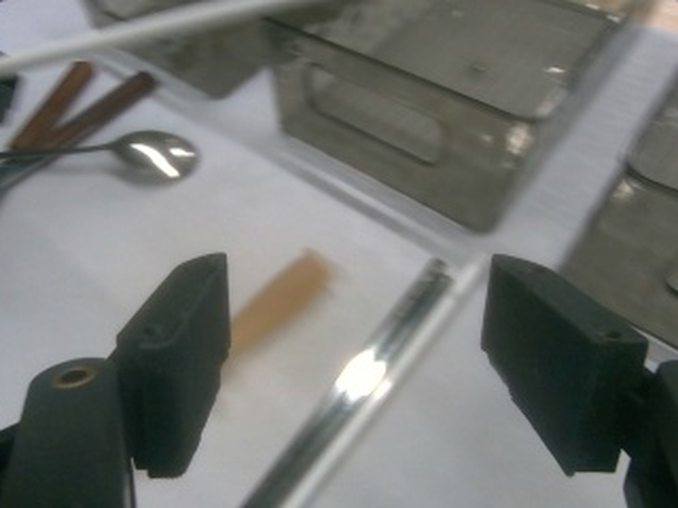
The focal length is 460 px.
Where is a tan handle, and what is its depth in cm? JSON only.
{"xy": [297, 284], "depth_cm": 21.6}
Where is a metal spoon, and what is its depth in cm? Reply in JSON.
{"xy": [157, 153], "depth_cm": 28.4}
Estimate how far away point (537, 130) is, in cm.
18.7
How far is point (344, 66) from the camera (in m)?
0.22
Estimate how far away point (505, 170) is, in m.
0.20
